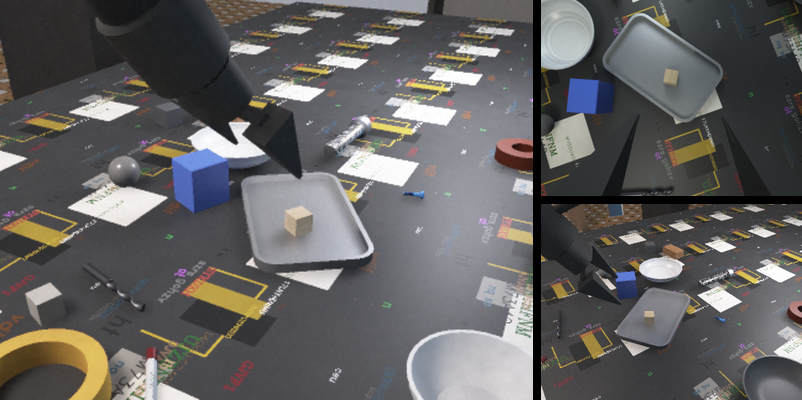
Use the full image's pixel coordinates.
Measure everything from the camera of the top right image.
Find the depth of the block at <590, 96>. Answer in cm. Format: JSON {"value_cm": 21.2}
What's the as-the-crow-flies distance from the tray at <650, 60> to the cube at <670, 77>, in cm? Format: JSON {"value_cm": 5.8}
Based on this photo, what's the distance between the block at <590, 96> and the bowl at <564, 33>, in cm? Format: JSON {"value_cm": 16.0}
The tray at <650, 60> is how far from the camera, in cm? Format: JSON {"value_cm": 26.7}
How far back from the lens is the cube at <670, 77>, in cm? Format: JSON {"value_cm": 24.2}
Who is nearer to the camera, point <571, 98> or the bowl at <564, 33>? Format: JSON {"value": "point <571, 98>"}
